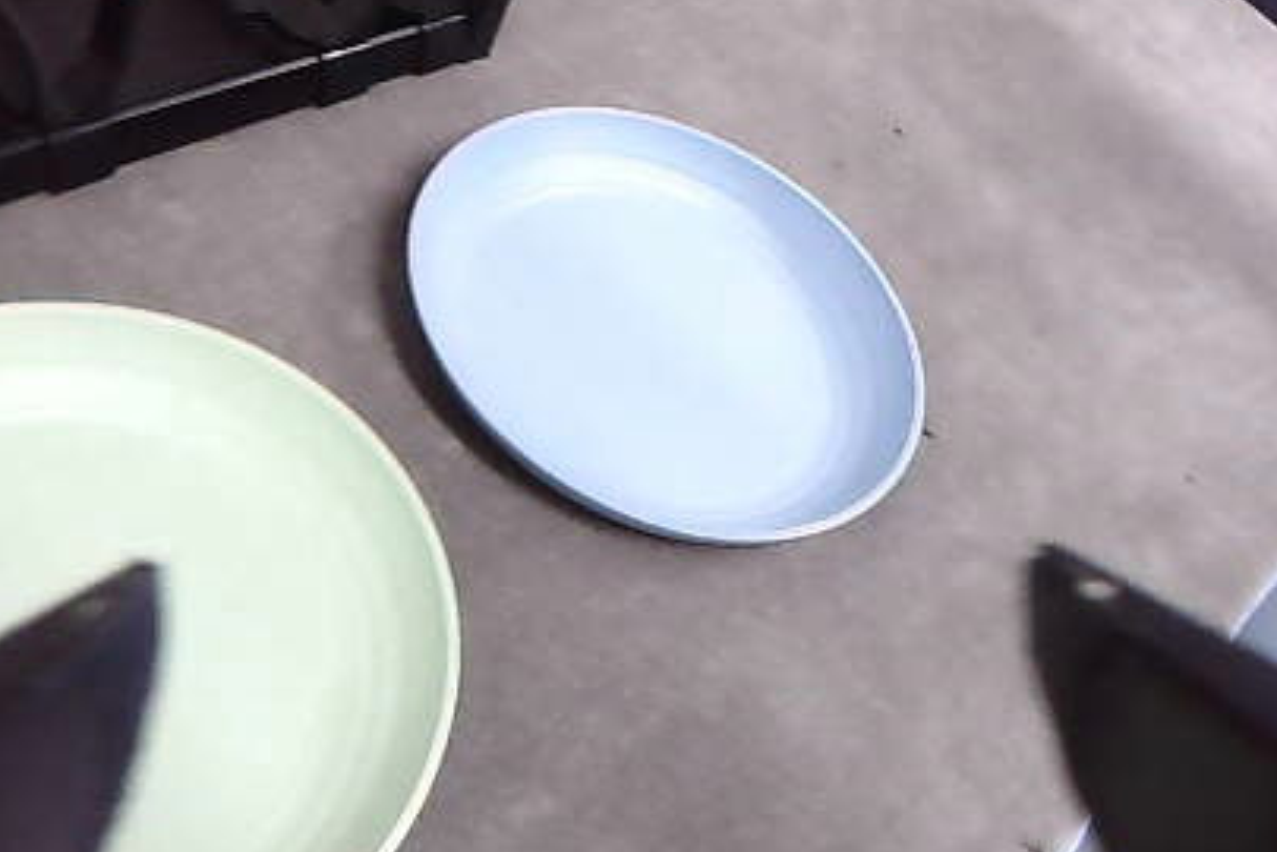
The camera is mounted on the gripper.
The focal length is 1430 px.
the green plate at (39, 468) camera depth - 40.6cm
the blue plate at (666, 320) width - 20.0cm
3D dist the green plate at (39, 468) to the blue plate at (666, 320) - 23.1cm
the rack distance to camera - 48.6cm
